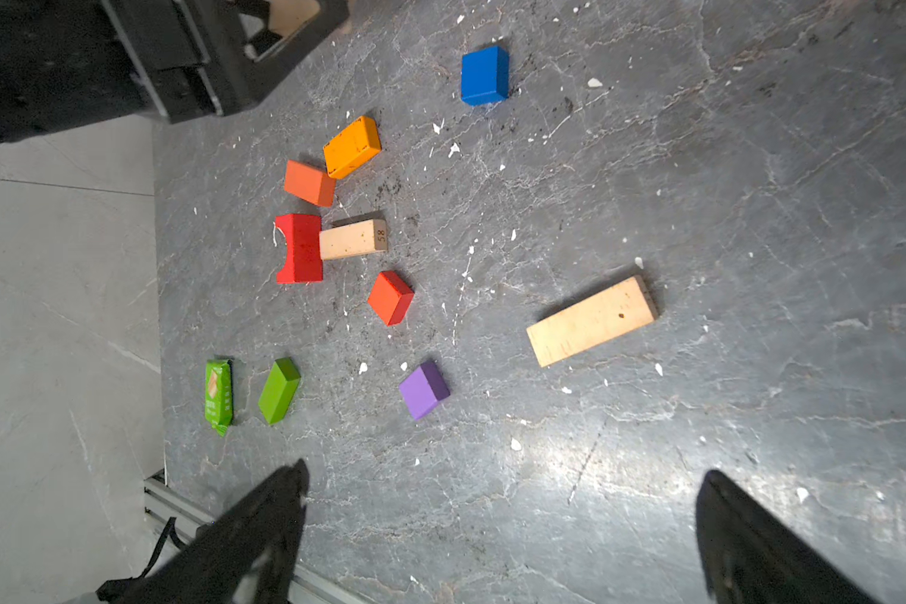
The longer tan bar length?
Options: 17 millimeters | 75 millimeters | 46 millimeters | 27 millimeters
75 millimeters

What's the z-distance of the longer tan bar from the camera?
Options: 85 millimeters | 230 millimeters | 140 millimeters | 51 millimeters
230 millimeters

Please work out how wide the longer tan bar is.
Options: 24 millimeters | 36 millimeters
24 millimeters

